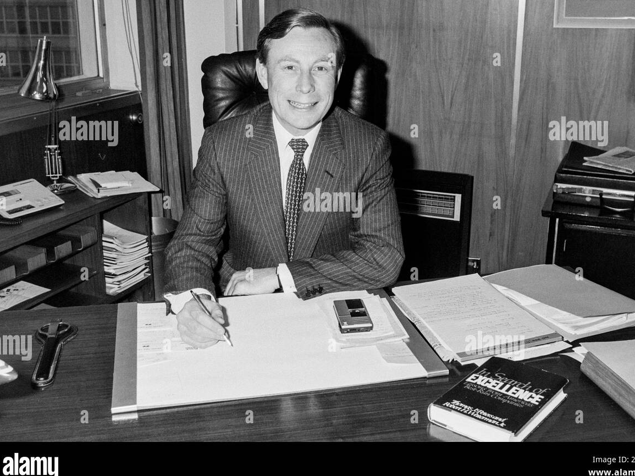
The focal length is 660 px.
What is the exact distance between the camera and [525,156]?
3.01 m

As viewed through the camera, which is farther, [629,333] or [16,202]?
[16,202]

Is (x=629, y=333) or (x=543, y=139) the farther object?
(x=543, y=139)

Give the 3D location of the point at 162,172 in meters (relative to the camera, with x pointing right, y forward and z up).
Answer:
(-0.72, 3.11, 0.30)

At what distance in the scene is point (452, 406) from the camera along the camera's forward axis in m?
0.96

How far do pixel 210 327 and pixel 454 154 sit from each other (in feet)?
7.20

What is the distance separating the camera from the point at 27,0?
2.77 meters

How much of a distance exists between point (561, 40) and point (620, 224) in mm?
1025

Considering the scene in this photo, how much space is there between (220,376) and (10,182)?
168 cm

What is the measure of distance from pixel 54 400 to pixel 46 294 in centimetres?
135

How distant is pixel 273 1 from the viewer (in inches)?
125

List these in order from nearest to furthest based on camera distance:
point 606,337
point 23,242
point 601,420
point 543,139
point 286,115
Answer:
1. point 601,420
2. point 606,337
3. point 286,115
4. point 23,242
5. point 543,139

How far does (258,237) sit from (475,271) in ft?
5.60

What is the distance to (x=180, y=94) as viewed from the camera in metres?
3.18

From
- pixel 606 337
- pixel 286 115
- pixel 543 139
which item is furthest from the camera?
pixel 543 139

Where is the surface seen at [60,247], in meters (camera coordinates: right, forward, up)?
(-0.87, 2.28, -0.03)

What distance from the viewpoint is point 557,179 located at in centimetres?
236

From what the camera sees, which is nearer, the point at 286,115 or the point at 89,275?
the point at 286,115

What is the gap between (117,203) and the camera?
2.47 metres

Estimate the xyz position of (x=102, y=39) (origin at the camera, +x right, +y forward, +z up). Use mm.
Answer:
(-996, 3093, 921)

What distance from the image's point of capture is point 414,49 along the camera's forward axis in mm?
3028

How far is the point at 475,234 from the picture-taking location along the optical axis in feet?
10.4

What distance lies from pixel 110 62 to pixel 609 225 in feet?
7.51
